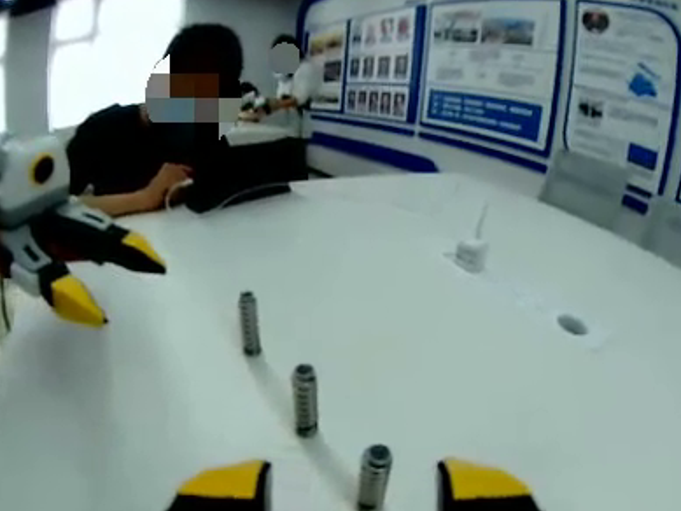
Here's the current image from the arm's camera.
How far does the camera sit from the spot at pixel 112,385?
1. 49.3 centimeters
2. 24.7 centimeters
2. 24.7 centimeters
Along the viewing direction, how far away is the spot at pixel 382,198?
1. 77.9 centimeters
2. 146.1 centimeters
1. 77.9 centimeters
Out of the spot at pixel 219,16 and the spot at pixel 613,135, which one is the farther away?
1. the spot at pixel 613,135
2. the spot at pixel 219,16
2. the spot at pixel 219,16
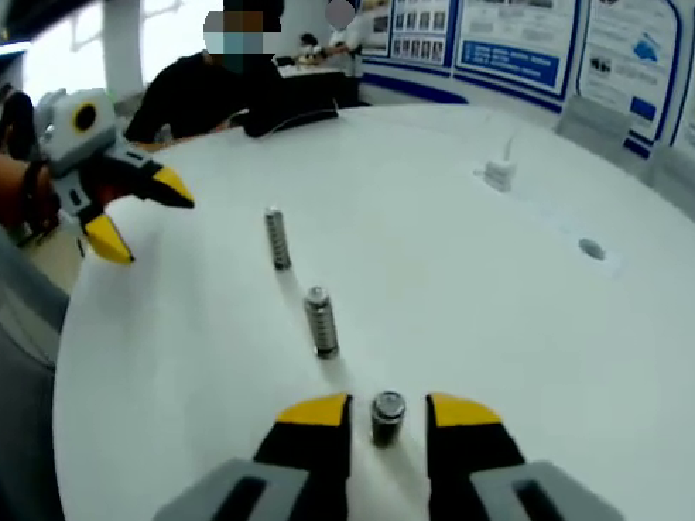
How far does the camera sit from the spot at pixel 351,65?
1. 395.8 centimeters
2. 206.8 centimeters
2. 206.8 centimeters
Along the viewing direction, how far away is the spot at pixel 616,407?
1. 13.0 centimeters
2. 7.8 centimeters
1. 13.0 centimeters
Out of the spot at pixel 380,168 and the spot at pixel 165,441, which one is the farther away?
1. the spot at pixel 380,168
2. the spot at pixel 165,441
1. the spot at pixel 380,168
